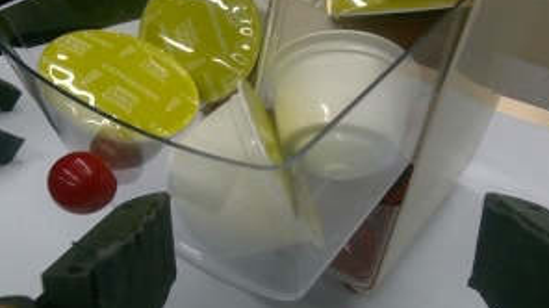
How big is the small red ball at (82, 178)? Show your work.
Physical size ~ 1.6 cm
Opposite edges: (82, 153), (82, 212)
Size in pixels = 212 - 153 = 59 px
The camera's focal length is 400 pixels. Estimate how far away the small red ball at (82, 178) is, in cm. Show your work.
Distance = focal length * physical size / size in pixels = 400 * 1.6 / 59 = 10.8 cm
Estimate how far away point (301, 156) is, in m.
0.078
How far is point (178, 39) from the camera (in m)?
0.160
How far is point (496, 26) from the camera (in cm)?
14.8
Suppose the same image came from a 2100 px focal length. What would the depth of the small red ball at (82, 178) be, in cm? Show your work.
Distance = focal length * physical size / size in pixels = 2100 * 1.6 / 59 = 56.9 cm
